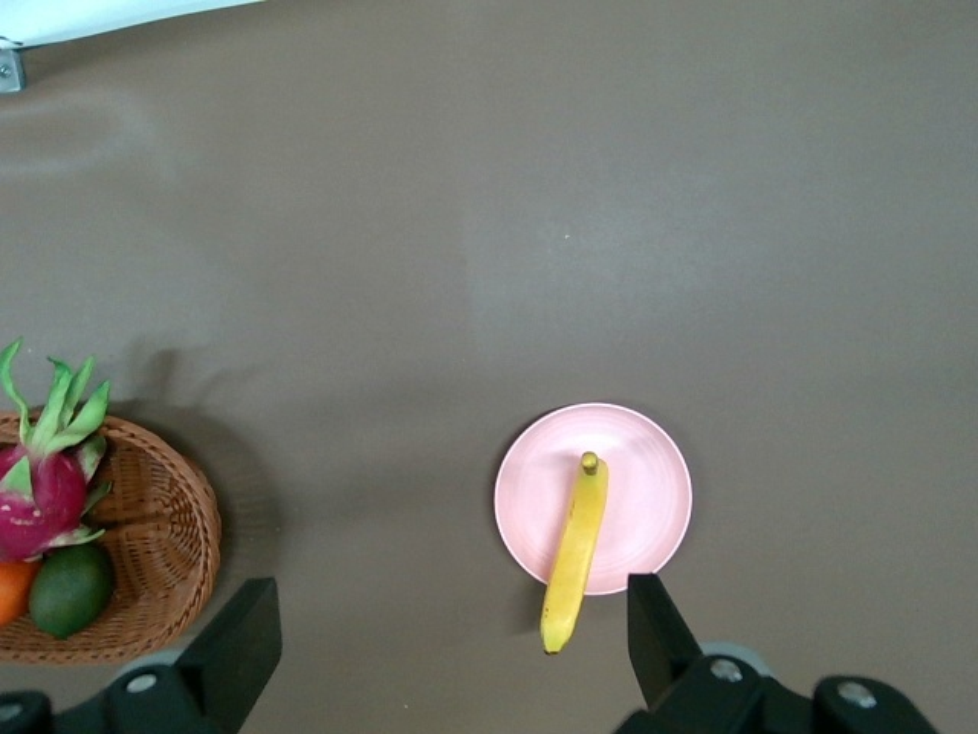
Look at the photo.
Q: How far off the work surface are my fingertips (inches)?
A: 17.5
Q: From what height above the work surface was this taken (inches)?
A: 23.7
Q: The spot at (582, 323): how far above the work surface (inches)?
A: 0.0
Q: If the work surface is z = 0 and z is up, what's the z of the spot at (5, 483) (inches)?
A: 5.4
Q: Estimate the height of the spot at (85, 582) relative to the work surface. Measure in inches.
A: 3.1
